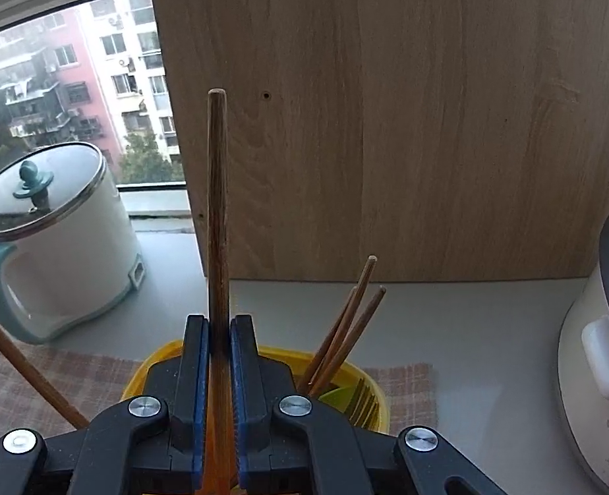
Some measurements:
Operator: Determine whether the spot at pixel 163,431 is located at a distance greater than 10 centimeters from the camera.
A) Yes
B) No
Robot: B
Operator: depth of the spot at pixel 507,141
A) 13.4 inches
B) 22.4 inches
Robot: A
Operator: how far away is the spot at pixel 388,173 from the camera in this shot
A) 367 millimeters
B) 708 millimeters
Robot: A
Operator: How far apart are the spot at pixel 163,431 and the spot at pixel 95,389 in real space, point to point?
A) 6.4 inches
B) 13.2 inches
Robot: B
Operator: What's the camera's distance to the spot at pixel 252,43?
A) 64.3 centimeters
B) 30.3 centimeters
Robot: B
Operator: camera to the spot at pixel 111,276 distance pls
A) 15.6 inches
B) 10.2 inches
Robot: A
